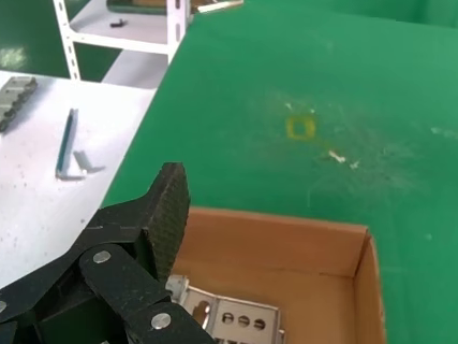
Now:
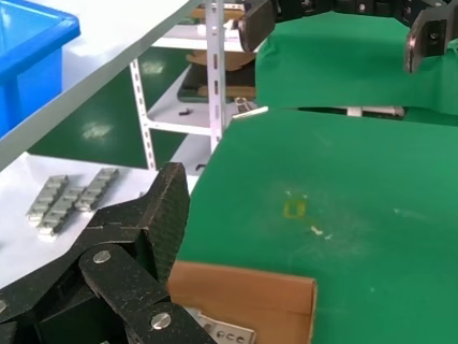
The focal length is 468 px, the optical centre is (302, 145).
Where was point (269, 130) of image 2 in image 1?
[250, 27]
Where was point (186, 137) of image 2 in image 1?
[120, 52]
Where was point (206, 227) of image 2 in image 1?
[178, 152]
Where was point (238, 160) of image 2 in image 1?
[213, 63]
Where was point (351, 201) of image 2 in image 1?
[374, 118]
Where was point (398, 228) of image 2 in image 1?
[442, 152]
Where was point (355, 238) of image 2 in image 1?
[391, 165]
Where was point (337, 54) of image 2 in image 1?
out of view
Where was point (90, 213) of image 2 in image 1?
out of view
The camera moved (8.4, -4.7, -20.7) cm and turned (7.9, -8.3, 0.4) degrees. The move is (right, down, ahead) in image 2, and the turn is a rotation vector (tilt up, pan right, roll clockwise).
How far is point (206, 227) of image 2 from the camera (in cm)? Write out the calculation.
Same point in image 1: (178, 152)
Lens distortion: small
With the camera's turn undone = (178, 152) rotated by (-7.9, 8.3, -0.4) degrees = (248, 217)
Parallax in x = 248 - 206 = 42 px
Pixels from centre = 248 - 302 = -54 px
Depth = (focal length * move right - pixels from centre * move ahead) / parallax = (468 * 8.4 - (-54) * (-20.7)) / 42 = (3931.2 - 1117.8) / 42 = 2813.4 / 42 = 67.0 cm
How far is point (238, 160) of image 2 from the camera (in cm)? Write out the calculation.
Same point in image 1: (213, 63)
Lens distortion: small
With the camera's turn undone = (213, 63) rotated by (-7.9, 8.3, -0.4) degrees = (282, 130)
Parallax in x = 282 - 238 = 44 px
Pixels from centre = 282 - 302 = -20 px
Depth = (focal length * move right - pixels from centre * move ahead) / parallax = (468 * 8.4 - (-20) * (-20.7)) / 44 = (3931.2 - 414) / 44 = 3517.2 / 44 = 79.9 cm
